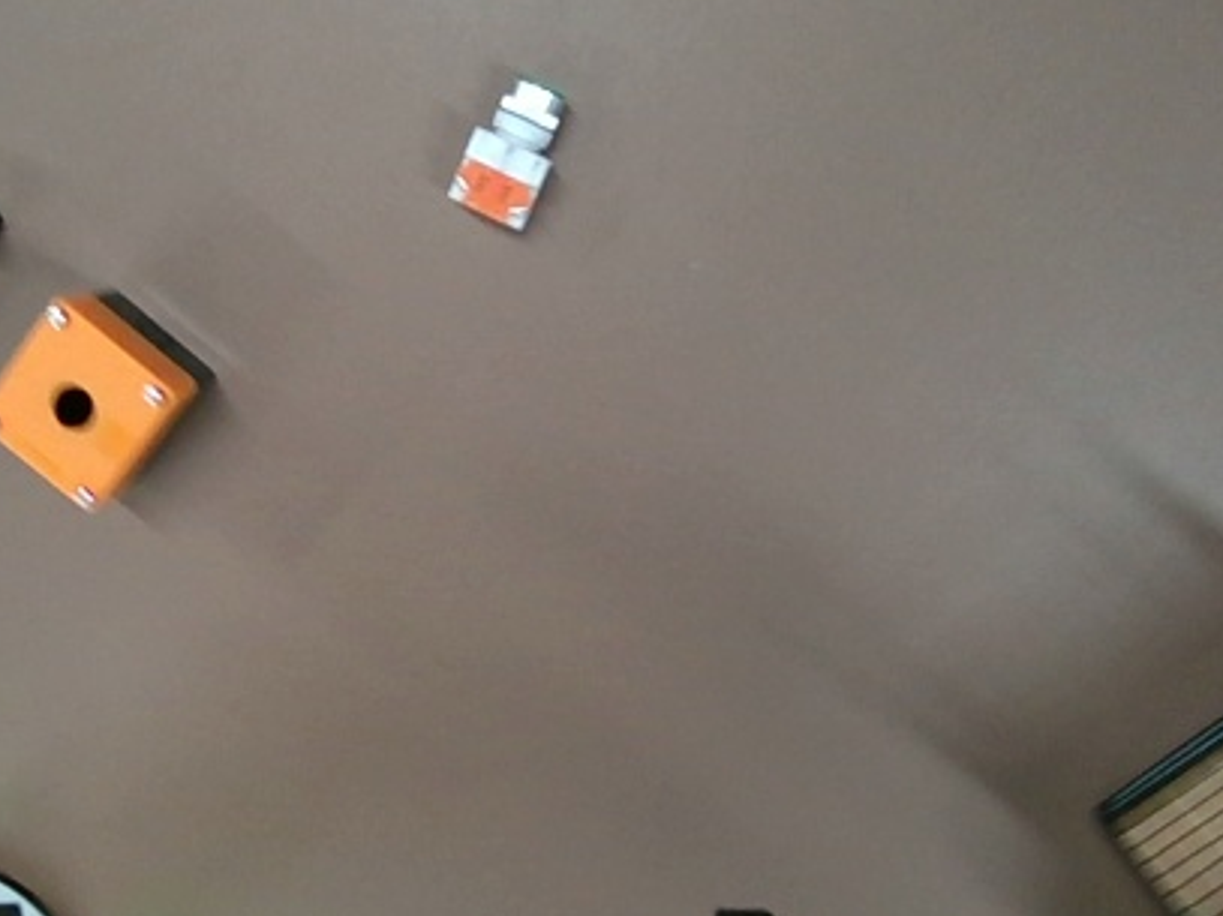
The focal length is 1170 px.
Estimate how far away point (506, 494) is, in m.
0.60
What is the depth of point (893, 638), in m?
0.60
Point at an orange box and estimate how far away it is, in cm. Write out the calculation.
Pixel: (94, 385)
Endpoints: (27, 341), (157, 447)
Size in pixels = √((157 - 27)² + (447 - 341)²) = 168 px
Real size ≈ 7.8 cm
Distance = focal length · real size / size in pixels = 1170 · 7.8 / 168 = 54.3 cm
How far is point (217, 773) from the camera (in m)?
0.67
